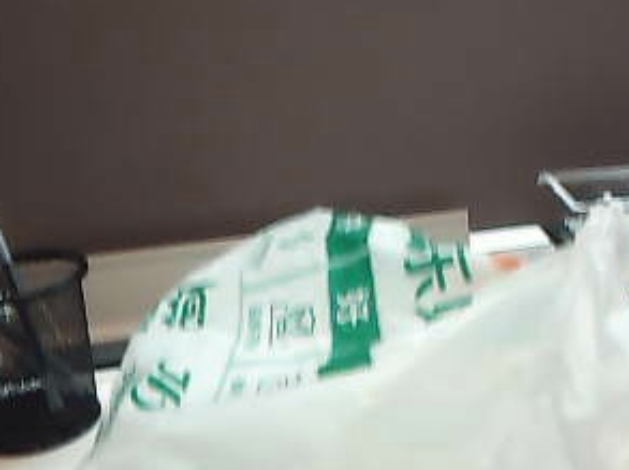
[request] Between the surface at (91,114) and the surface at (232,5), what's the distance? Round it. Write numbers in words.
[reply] fourteen centimetres
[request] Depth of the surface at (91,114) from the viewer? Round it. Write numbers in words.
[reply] seventy-four centimetres
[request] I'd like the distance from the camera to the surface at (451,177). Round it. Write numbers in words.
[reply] eighty-one centimetres
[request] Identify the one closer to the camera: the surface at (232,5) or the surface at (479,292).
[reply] the surface at (479,292)
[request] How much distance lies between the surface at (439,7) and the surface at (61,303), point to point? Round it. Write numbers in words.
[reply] thirty-nine centimetres
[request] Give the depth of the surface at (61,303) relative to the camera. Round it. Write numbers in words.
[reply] fifty-seven centimetres
